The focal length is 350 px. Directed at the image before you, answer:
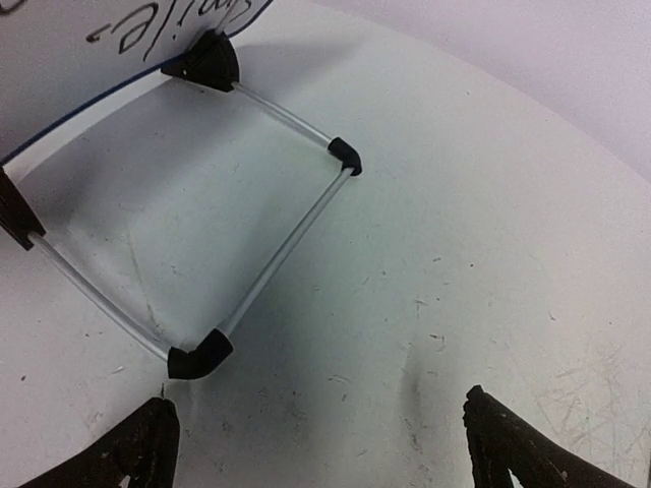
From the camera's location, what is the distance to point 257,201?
178mm

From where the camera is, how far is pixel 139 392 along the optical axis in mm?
114

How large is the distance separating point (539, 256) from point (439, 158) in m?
0.10

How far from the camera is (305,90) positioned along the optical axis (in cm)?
24.8

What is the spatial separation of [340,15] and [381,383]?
1.371 ft

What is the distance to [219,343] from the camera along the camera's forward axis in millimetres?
132

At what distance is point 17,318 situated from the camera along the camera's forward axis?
4.45 inches

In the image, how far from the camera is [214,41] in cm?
20.0

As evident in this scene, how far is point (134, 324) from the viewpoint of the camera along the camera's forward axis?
0.13 meters

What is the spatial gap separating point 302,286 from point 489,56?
0.43 meters

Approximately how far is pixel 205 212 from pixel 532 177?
0.26 metres

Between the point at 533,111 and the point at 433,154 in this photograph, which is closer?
the point at 433,154

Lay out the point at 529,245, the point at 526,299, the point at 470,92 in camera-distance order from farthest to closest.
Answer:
the point at 470,92 → the point at 529,245 → the point at 526,299

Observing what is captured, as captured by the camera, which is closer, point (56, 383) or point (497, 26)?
point (56, 383)

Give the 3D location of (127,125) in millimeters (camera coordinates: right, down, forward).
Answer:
(-121, -75, 190)

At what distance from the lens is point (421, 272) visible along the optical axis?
17.5 cm

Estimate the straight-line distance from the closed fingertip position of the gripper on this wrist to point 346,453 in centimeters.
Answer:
3.9

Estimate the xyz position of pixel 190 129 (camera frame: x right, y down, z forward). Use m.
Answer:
(-0.079, -0.071, 0.198)

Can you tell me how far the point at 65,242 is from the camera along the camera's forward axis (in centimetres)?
13.9

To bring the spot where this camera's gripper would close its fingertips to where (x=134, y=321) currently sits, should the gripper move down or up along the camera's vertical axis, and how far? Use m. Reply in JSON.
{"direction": "up", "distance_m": 0.019}

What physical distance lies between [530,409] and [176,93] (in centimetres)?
29.1

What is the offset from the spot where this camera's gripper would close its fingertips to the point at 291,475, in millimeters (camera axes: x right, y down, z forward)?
(-12, 34, 16)

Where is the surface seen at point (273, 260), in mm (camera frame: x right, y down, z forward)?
(-21, 8, 160)

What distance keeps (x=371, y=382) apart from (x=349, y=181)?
114 millimetres

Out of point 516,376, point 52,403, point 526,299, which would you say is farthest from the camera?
point 526,299

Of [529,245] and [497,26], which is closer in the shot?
[529,245]

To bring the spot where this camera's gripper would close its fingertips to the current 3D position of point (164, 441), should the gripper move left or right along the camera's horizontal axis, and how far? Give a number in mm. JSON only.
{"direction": "left", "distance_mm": 47}
